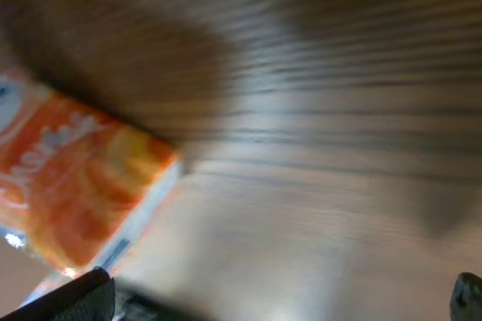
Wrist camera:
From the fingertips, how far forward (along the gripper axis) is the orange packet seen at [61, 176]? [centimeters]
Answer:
Around 2.7 centimeters
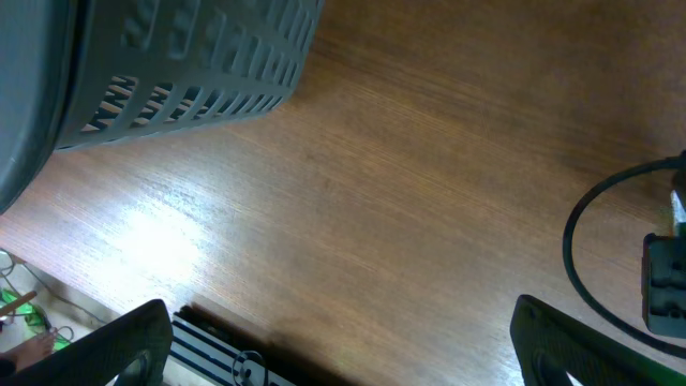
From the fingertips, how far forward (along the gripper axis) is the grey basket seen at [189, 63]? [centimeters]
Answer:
Around 8.9 centimeters
